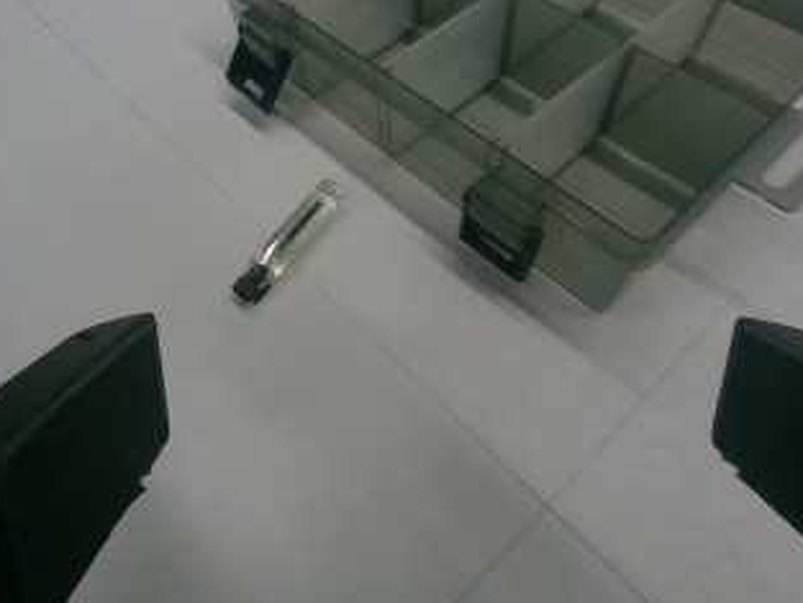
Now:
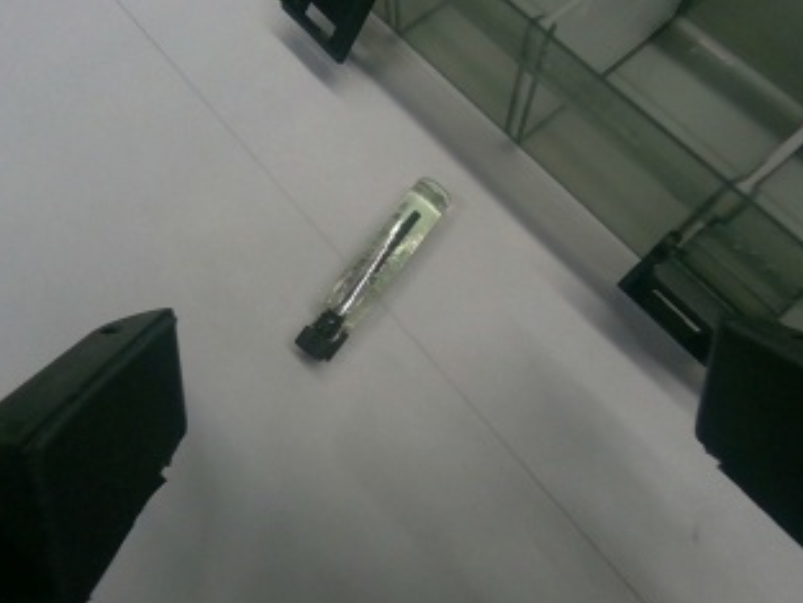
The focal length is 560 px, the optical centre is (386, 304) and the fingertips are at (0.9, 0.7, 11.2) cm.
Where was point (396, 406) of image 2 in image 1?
[306, 329]
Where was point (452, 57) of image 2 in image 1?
[349, 109]
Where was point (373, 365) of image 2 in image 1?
[289, 304]
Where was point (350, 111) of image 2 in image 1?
[276, 146]
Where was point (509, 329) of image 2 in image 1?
[386, 274]
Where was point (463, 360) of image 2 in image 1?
[353, 297]
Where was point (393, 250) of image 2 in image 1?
[303, 227]
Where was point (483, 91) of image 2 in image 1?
[368, 127]
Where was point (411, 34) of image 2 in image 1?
[320, 97]
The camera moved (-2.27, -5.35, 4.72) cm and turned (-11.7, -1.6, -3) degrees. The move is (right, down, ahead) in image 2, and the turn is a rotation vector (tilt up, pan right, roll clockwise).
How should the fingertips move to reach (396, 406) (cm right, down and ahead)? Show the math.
In image 1: (306, 329)
Lens distortion: small
Corrected for the turn = (306, 329) rotated by (11.7, 1.6, 3) degrees = (323, 210)
Parallax in y = 210 − 406 = -196 px
Pixels from centre = 210 − 304 = -94 px
Depth = (focal length × move down − pixels from centre × move ahead) / parallax = (560 × (-5.35) − (-94) × 4.72) / (-196) = (-2996 − (-443.68)) / (-196) = -2552.32 / (-196) = 13.0 cm
Right of the camera = (x − centre x) × depth / focal length = (396 − 386) × 13.0 / 560 = 0.2 cm
Down from the camera = (y − centre y) × depth / focal length = (406 − 304) × 13.0 / 560 = 2.4 cm
From the fingertips = (right, down, depth) − fingertips = (0.2, 2.4, 13.0) − (0.9, 0.7, 11.2) = (-0.7, 1.7, 1.8) cm
Between the fingers? no
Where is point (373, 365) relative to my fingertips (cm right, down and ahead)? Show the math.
In image 1: (289, 304)
Lens distortion: small
Corrected for the turn = (289, 304) rotated by (11.7, 1.6, 3) degrees = (306, 184)
Parallax in y = 184 − 365 = -181 px
Pixels from centre = 184 − 304 = -120 px
Depth = (focal length × move down − pixels from centre × move ahead) / parallax = (560 × (-5.35) − (-120) × 4.72) / (-181) = (-2996 − (-566.4)) / (-181) = -2429.6 / (-181) = 13.4 cm
Right of the camera = (x − centre x) × depth / focal length = (373 − 386) × 13.4 / 560 = -0.3 cm
Down from the camera = (y − centre y) × depth / focal length = (365 − 304) × 13.4 / 560 = 1.5 cm
From the fingertips = (right, down, depth) − fingertips = (-0.3, 1.5, 13.4) − (0.9, 0.7, 11.2) = (-1.2, 0.8, 2.2) cm
Between the fingers? no
